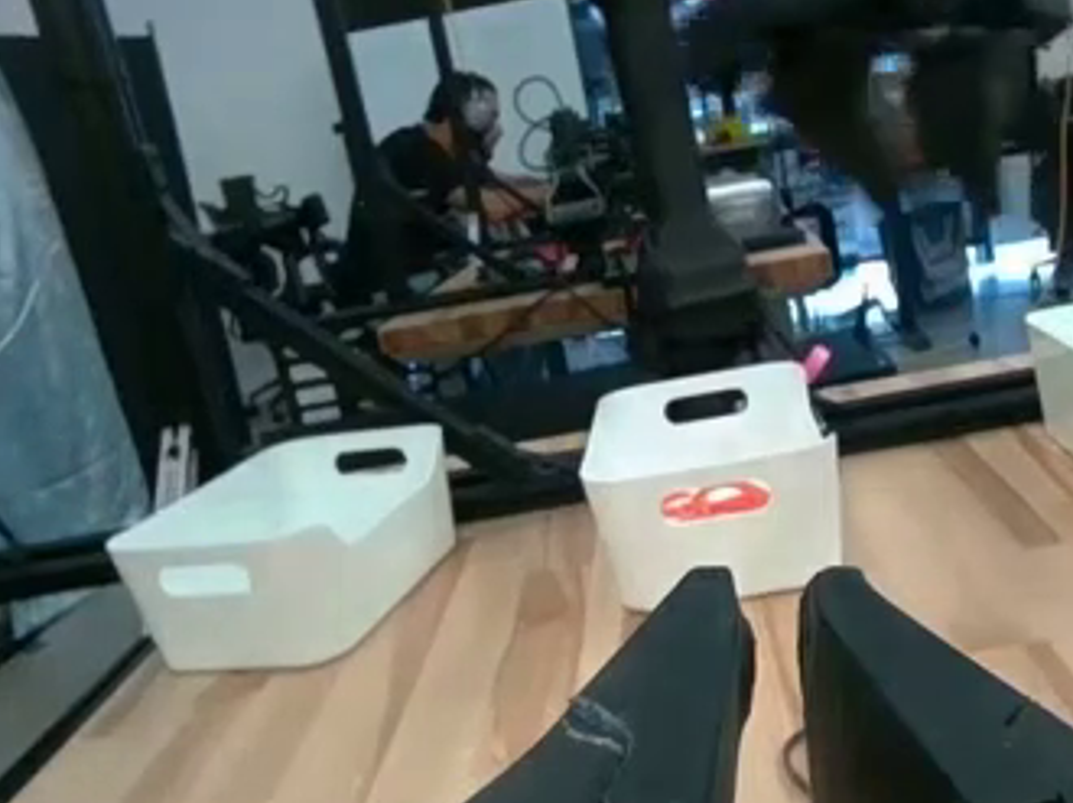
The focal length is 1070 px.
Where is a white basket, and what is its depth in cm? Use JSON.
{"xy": [274, 564], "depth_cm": 56.8}
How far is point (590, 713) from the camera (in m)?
0.07
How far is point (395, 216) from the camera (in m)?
2.20
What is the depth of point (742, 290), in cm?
72.5
